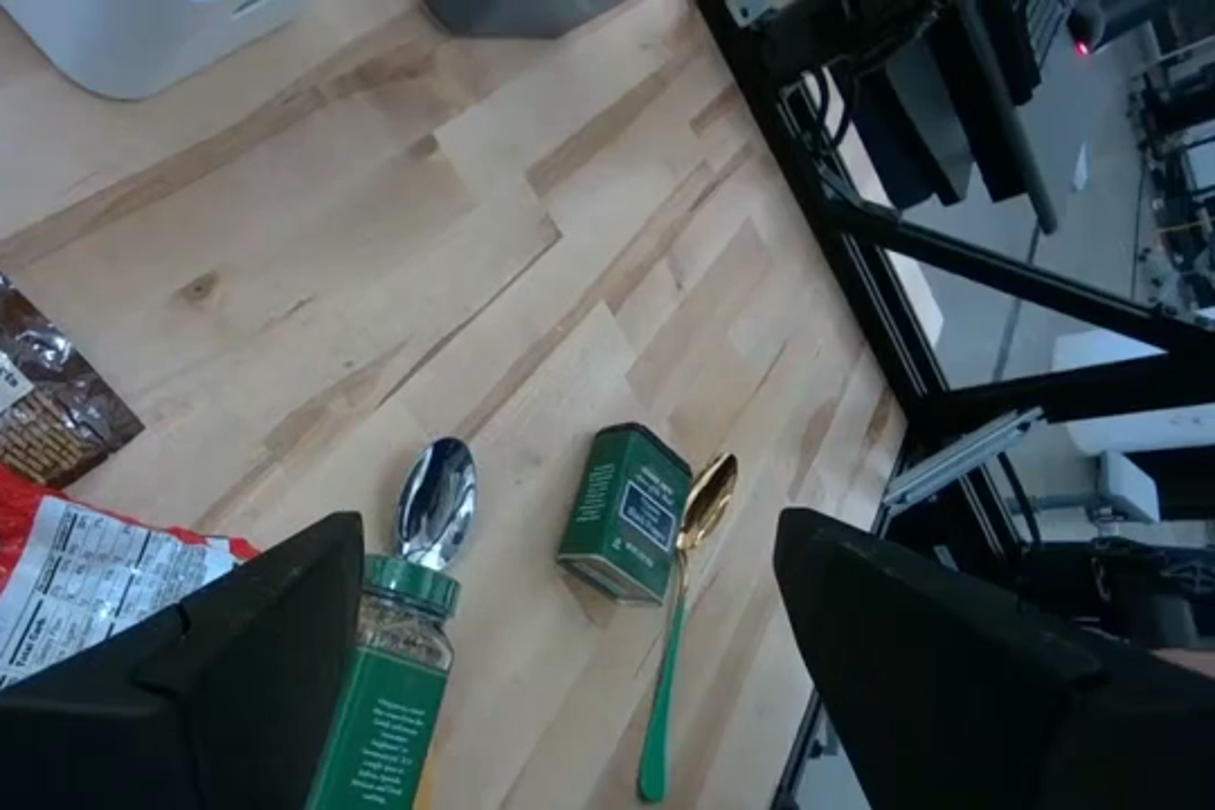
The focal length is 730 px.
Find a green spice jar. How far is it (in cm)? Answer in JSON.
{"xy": [372, 763], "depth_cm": 25.3}
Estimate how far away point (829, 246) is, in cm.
63.2
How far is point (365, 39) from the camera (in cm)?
35.7
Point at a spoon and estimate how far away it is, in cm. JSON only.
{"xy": [442, 484], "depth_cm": 31.9}
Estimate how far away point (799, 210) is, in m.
0.622
